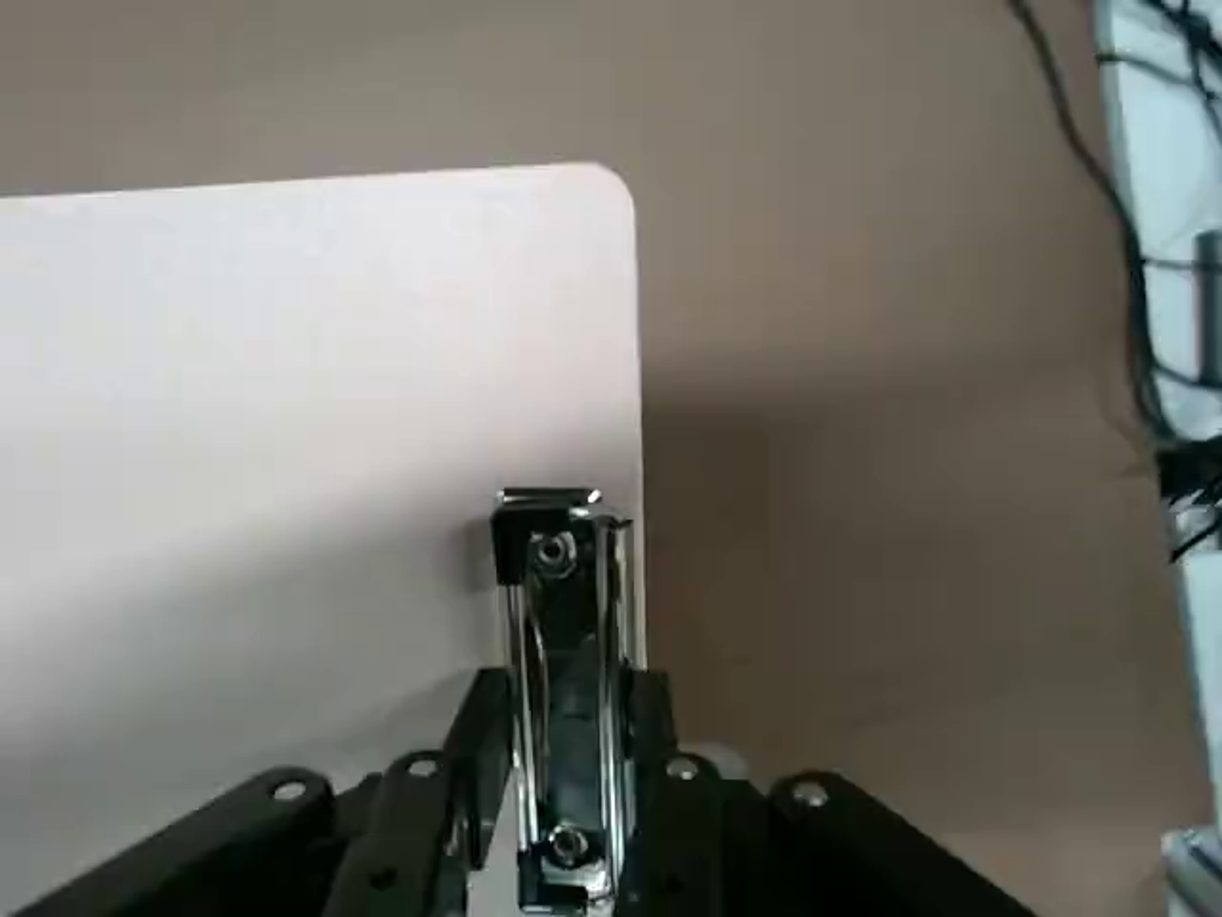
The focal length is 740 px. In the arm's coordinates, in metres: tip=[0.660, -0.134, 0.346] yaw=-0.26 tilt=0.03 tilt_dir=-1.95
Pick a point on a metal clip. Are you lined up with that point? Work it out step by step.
Metal clip: at (562, 671)
Where the gripper would land: (575, 709)
Gap right in the image: about -0.003 m
Gap up in the image: about 0.010 m
Image right, in the arm's axes = (cos(yaw), sin(yaw)) = (cos(-0.26), sin(-0.26)) = (0.966, -0.257)
Image up, in the arm's axes = (-sin(yaw), cos(yaw)) = (0.257, 0.966)
Move = gap right * image right + gap up * image up = -0.003 * (0.966, -0.257) + 0.010 * (0.257, 0.966) = (0.000, 0.010) m
Goal = tip + move = (0.660, -0.134) + (0.000, 0.010) = (0.660, -0.124) m
Distance to move = sqrt(0.000^2 + 0.010^2) = 0.010 m
Lined up (within 0.02 m)? 0.010 < 0.02, so yes
